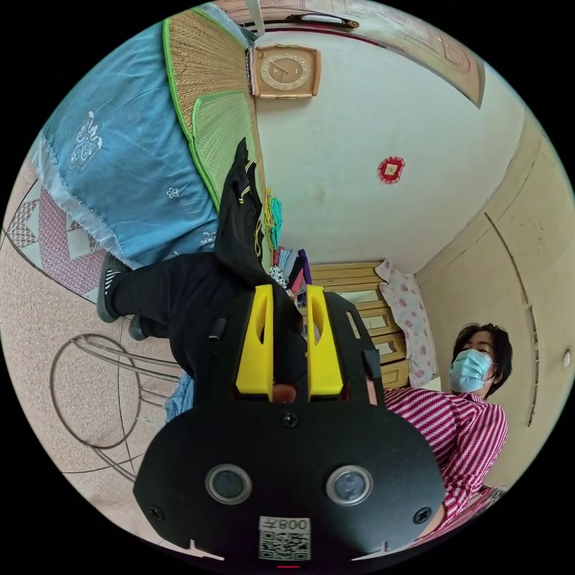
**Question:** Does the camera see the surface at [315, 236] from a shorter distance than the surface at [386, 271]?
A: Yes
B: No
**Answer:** A: Yes

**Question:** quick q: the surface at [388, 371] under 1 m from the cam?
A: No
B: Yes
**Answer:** A: No

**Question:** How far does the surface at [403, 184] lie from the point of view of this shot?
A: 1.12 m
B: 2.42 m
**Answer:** A: 1.12 m

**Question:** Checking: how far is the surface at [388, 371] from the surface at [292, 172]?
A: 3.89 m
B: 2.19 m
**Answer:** B: 2.19 m

